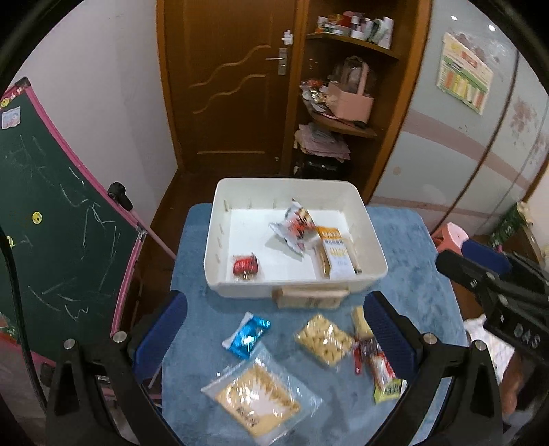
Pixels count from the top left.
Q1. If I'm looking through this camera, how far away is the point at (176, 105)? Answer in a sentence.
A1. Its depth is about 118.5 cm.

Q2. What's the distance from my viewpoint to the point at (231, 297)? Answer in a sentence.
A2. I'd say 36.8 cm.

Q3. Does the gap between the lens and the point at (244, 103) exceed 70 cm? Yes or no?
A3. yes

